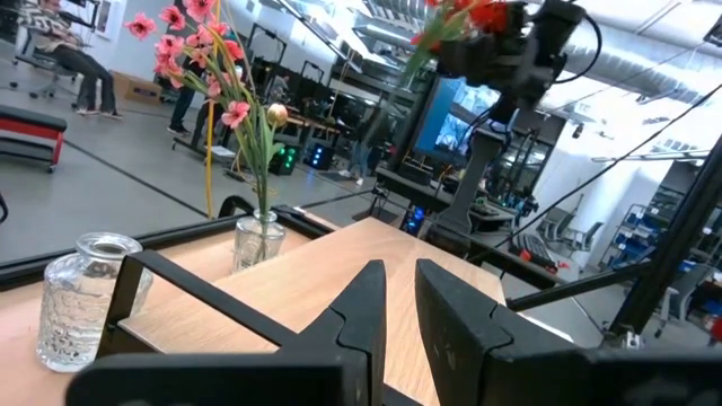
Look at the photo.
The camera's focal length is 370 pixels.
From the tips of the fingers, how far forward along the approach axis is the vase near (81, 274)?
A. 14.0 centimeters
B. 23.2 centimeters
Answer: A
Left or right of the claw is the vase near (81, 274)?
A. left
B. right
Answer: A
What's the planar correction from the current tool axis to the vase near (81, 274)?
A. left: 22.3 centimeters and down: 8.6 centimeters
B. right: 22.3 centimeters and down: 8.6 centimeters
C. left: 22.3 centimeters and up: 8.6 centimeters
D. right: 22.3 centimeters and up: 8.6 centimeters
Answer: A
